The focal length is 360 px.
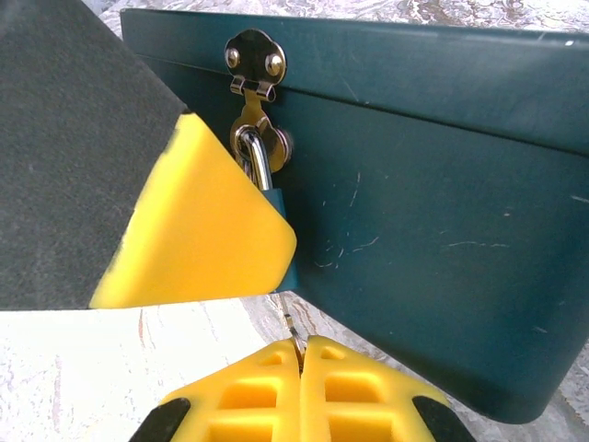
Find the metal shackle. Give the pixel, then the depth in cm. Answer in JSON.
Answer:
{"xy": [258, 157], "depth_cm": 9.2}

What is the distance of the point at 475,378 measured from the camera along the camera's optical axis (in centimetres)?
7.7

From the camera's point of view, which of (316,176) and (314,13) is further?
(314,13)

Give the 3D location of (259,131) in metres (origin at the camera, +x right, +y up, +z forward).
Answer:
(-0.010, 0.024, 0.096)

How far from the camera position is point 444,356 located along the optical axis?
0.265 ft

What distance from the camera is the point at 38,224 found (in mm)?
52

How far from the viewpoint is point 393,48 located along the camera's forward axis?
66 millimetres

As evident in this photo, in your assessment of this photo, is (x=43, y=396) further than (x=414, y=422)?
Yes

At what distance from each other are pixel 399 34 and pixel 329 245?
0.05 m

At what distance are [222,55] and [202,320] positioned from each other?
5.90 inches

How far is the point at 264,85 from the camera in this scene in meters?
0.09

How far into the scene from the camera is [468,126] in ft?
0.20

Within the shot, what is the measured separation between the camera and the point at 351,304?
0.311 feet

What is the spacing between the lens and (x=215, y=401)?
0.212 feet

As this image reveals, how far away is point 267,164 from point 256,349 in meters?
0.12

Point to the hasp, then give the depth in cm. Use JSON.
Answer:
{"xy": [256, 55], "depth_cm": 8.7}

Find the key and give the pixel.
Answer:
(292, 330)

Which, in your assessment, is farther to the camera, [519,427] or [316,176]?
[519,427]

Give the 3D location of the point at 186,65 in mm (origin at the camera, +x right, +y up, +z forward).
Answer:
(-35, 49, 114)

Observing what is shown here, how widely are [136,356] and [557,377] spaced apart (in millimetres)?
201
